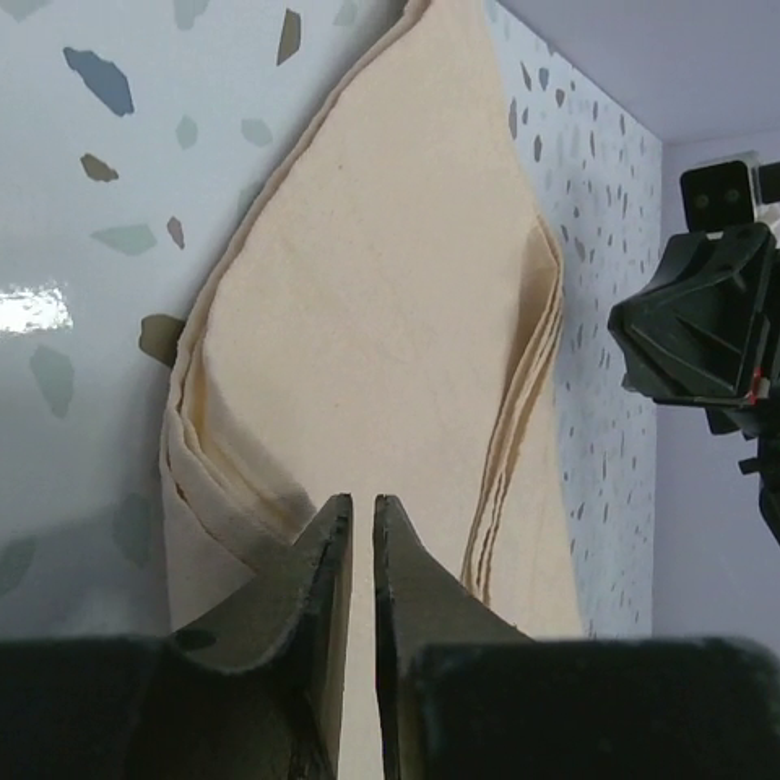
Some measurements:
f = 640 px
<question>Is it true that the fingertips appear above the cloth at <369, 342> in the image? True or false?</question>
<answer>false</answer>
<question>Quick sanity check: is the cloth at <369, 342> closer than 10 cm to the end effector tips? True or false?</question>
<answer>true</answer>
